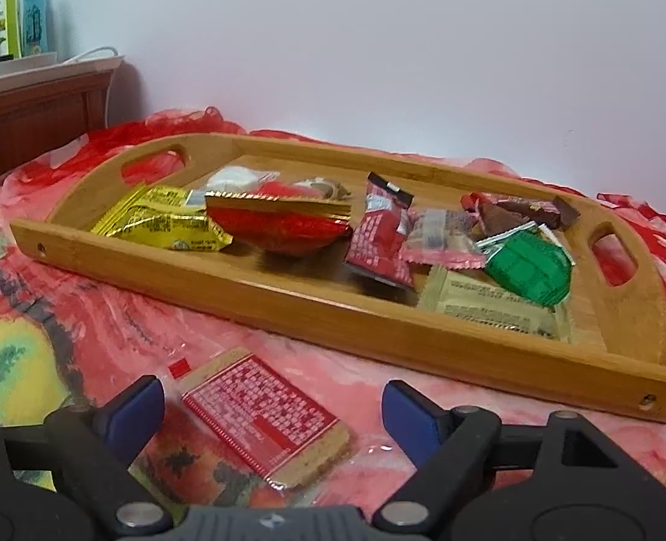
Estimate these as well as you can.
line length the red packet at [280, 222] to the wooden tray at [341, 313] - 0.05 meters.
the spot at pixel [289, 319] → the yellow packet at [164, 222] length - 0.10 meters.
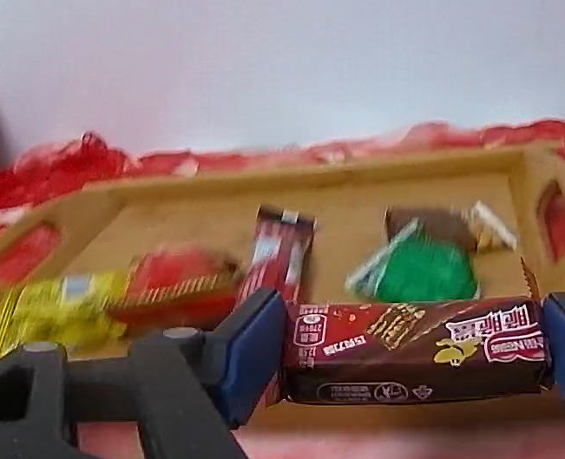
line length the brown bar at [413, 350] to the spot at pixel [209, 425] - 0.07 meters.
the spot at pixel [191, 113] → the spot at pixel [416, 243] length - 0.47 meters.
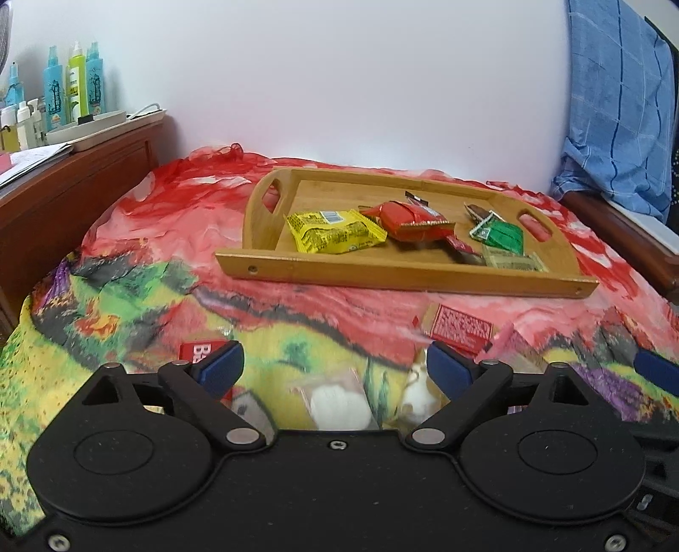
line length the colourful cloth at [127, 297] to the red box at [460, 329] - 0.28 meters.
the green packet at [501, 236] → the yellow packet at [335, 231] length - 0.19 meters.
